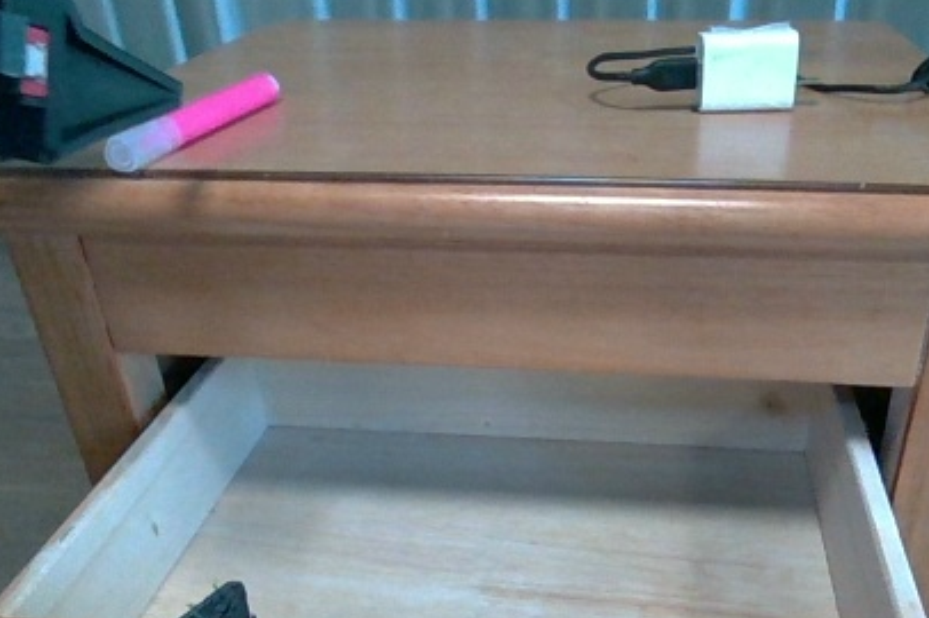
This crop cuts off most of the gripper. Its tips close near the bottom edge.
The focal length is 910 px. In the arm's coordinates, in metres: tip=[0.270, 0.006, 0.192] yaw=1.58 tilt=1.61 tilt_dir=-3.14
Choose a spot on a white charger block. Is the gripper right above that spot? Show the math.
White charger block: pixel (744, 67)
Spot straight below the gripper: below the picture
Offset right in the picture ≈ 0.097 m
Offset up in the picture ≈ 0.398 m
Picture right, in the arm's axes = (cos(yaw), sin(yaw)) = (cos(1.58), sin(1.58)) = (-0.009, 1.000)
Picture up, in the arm's axes = (-sin(yaw), cos(yaw)) = (-1.000, -0.009)
Move = offset right · picture right + offset up · picture up = 0.097 · (-0.009, 1.000) + 0.398 · (-1.000, -0.009) = (-0.399, 0.093) m
Target = tip + move = (0.270, 0.006) + (-0.399, 0.093) = (-0.129, 0.099) m
Distance to move = √((-0.399)² + 0.093²) = 0.410 m
Lined up (within 0.02 m)? 0.410 ≥ 0.02, so no
